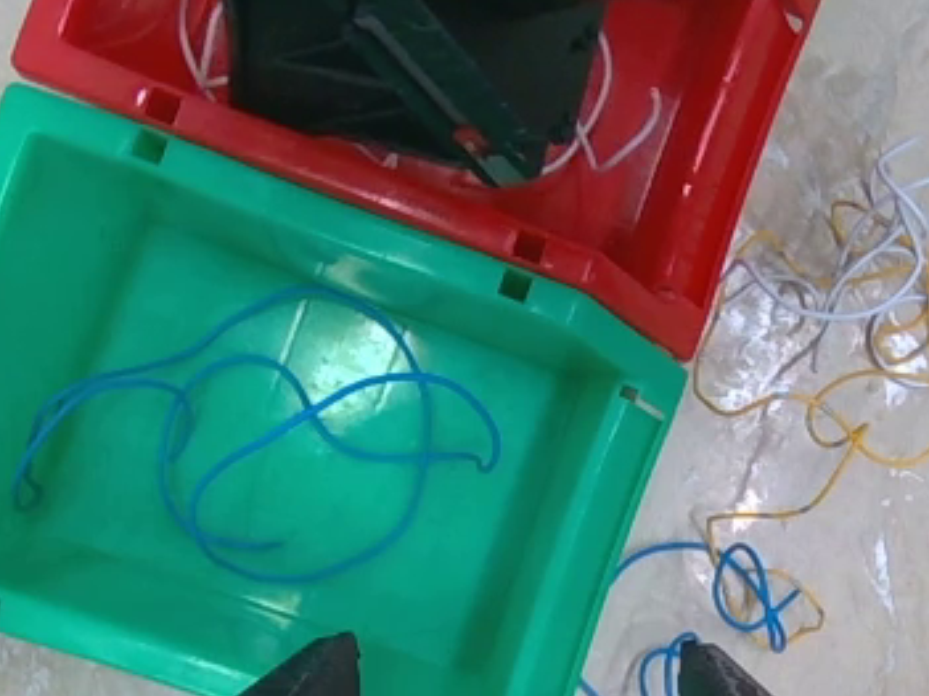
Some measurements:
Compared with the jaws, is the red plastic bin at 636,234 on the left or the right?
right

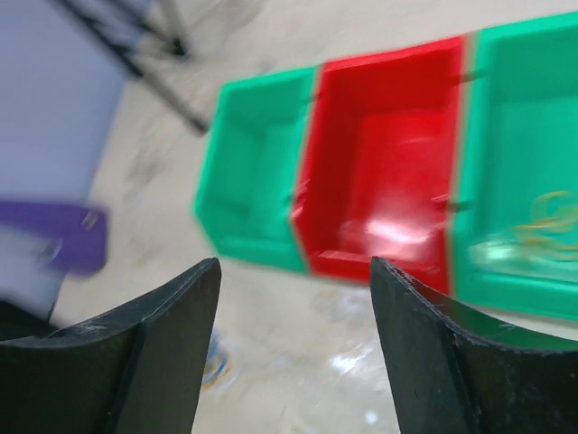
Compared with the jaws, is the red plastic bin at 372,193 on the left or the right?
right

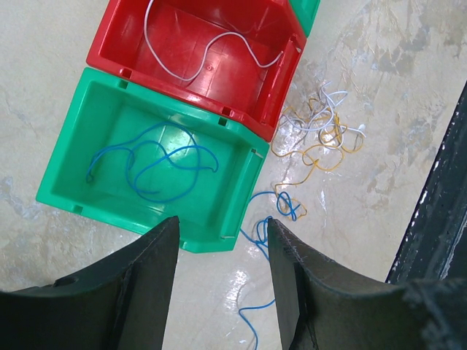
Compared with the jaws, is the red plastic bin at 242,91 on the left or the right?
right

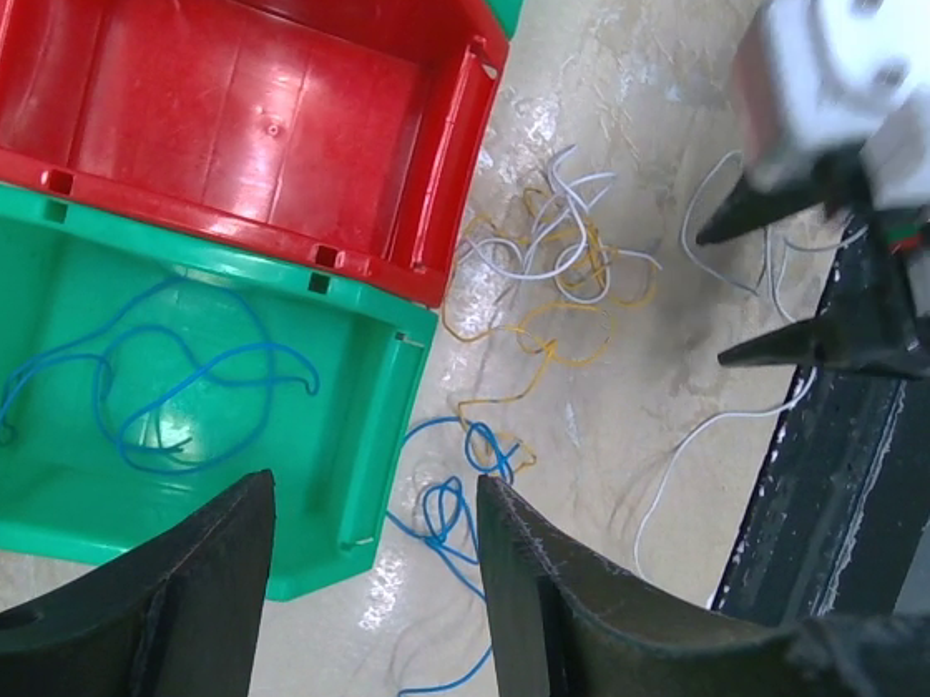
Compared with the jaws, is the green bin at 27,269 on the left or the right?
left

